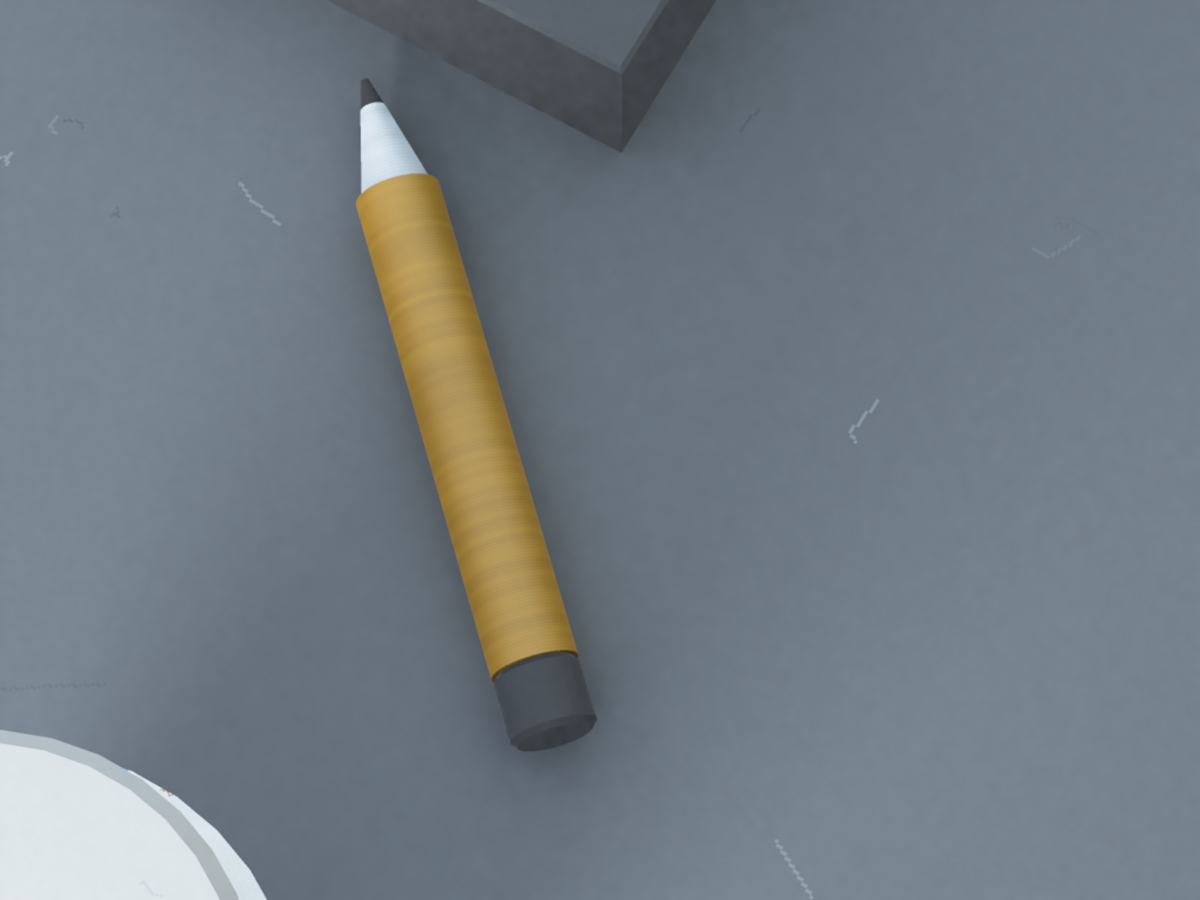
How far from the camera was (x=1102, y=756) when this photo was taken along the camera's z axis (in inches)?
21.14

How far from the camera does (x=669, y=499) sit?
1.810ft

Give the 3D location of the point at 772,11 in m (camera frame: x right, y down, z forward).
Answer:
(0.029, -0.075, 0.581)

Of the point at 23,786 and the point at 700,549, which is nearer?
the point at 23,786

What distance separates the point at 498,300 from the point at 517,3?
0.163ft

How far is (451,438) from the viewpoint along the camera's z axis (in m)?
0.541

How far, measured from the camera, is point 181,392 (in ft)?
1.831

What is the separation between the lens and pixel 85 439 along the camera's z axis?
1.822 ft

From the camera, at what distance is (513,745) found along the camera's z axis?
0.531m

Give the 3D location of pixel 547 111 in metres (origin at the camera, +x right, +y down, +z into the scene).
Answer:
(-0.009, -0.057, 0.572)

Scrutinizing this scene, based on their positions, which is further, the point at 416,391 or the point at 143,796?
the point at 416,391

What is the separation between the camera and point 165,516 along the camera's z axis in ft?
1.807

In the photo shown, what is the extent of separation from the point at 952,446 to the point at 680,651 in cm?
5.6

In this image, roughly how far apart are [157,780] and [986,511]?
0.456ft

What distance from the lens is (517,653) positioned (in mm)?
529
